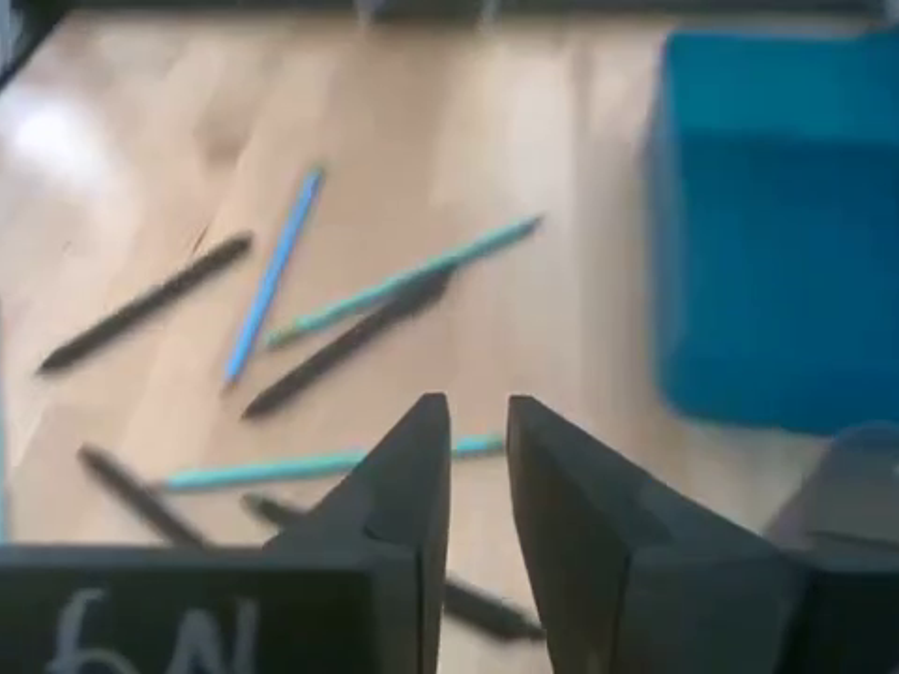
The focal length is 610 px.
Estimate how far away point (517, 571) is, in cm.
26.1
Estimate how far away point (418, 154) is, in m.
0.425
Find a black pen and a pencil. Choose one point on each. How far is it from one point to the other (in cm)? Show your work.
Black pen: pixel (231, 249), depth ≈ 37.7 cm
Pencil: pixel (514, 233), depth ≈ 37.6 cm
Offset in the image plane ≈ 17.6 cm
Depth offset = 37.7 − 37.6 = 0.1 cm
Distance = √(offset in the image plane² + depth offset²) = √(17.6² + 0.1²) = 17.6 cm
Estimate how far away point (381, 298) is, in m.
0.352
